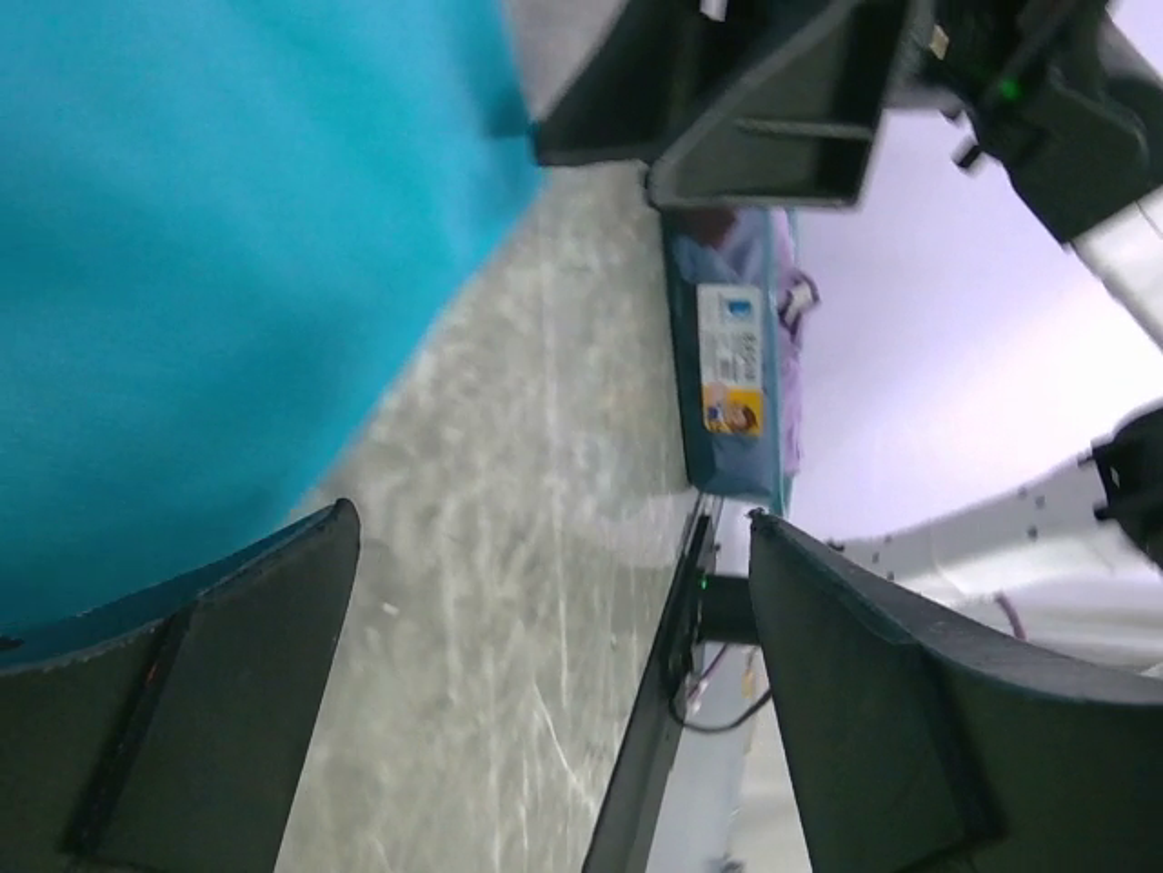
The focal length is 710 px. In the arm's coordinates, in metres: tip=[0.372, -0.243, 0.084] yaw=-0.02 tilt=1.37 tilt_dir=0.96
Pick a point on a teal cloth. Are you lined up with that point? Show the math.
Teal cloth: at (251, 190)
Spot straight below the gripper: (280, 516)
Offset right in the picture: about -0.018 m
Offset up in the picture: about 0.074 m
Picture right, in the arm's axes = (cos(yaw), sin(yaw)) = (cos(-0.02), sin(-0.02)) = (1.000, -0.020)
Picture up, in the arm's axes = (-sin(yaw), cos(yaw)) = (0.020, 1.000)
Move = offset right * picture right + offset up * picture up = -0.018 * (1.000, -0.020) + 0.074 * (0.020, 1.000) = (-0.017, 0.074) m
New position = tip + move = (0.372, -0.243) + (-0.017, 0.074) = (0.355, -0.169) m
Distance to move = sqrt((-0.017)^2 + 0.074^2) = 0.076 m
Lined up (within 0.02 m)? 0.076 >= 0.02, so no
